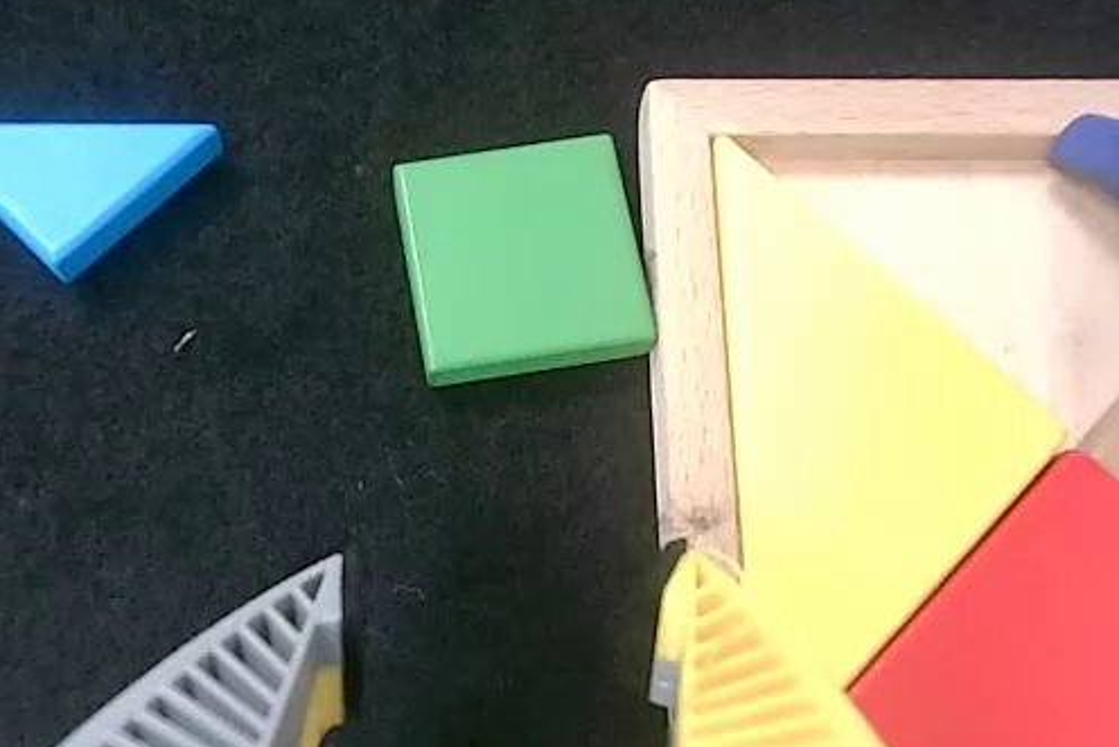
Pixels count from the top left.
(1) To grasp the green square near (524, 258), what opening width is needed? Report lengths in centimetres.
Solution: 3.5cm
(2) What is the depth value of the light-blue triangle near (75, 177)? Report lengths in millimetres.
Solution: 159mm
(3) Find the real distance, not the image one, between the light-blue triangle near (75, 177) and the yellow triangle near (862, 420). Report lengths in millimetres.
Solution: 125mm
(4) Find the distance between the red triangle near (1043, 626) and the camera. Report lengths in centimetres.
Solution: 14.7cm
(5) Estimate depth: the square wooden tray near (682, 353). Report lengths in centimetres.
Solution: 15.4cm
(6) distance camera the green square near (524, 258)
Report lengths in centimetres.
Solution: 15.5cm
